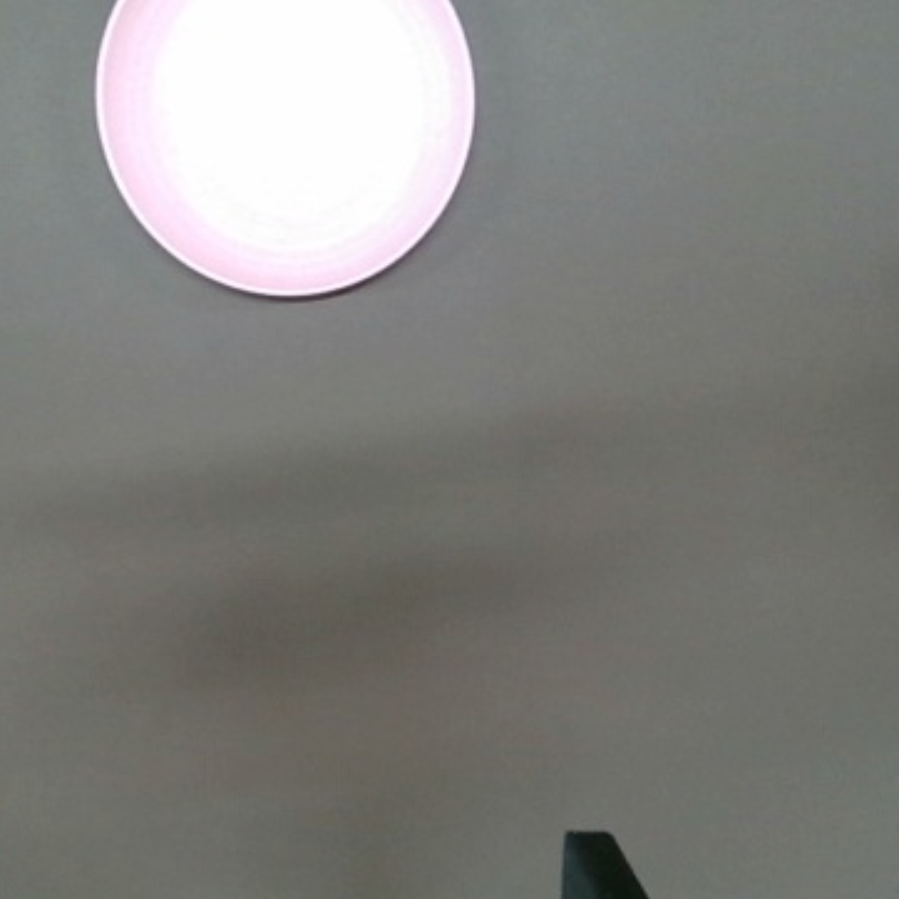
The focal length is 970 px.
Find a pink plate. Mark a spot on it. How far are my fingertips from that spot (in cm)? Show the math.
Where the fingertips would meet: pixel (282, 851), depth ≈ 16.4 cm
Pink plate: pixel (281, 60), depth ≈ 51.1 cm
Forward = object depth - fingertip depth = 51.1 - 16.4 = 34.7 cm
Right of the fingertips ≈ -2.2 cm
Down from the fingertips ≈ -29.0 cm
Distance = √(forward² + right² + down²) = √(34.7² + (-2.2)² + (-29.0)²) = 45.3 cm
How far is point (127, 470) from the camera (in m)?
0.57
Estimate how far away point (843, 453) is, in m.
0.58
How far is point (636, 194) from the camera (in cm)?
53.9
